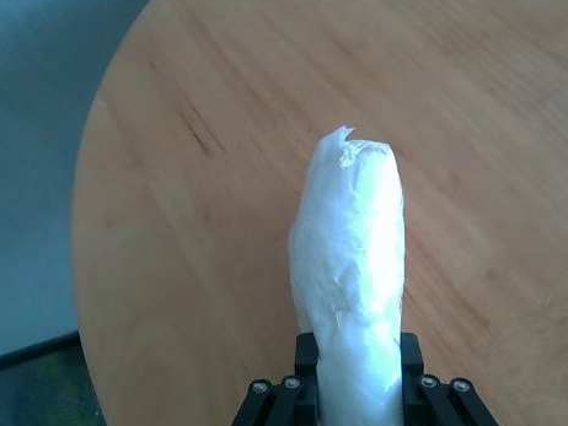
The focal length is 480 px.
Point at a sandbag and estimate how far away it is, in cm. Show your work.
Location: (351, 270)
Edge pixels: (290, 280), (403, 280)
Size in the image = 403 - 290 = 113 px
Real size ≈ 4.1 cm
Distance from the camera = focal length · real size / size in the image = 480 · 4.1 / 113 = 17.4 cm
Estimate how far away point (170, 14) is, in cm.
31.9
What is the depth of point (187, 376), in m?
0.202
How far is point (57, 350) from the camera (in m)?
0.978
